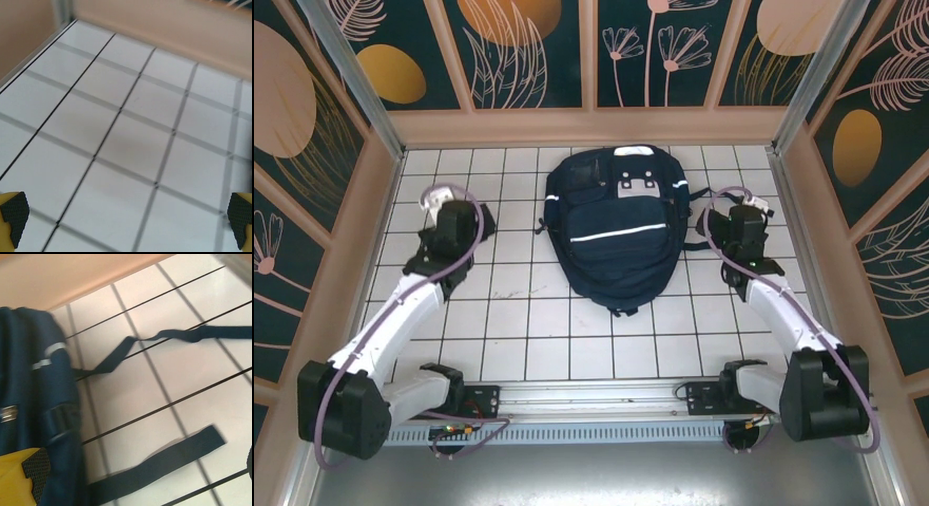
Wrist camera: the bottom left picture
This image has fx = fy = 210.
Along the gripper's pointing direction, how far is the fingertip plane from the backpack at (22, 380)?
1. 7 centimeters
2. 13 centimeters
3. 24 centimeters
2.
State whether the backpack at (22, 380) appears left or right of the gripper.
1. left
2. right
1.
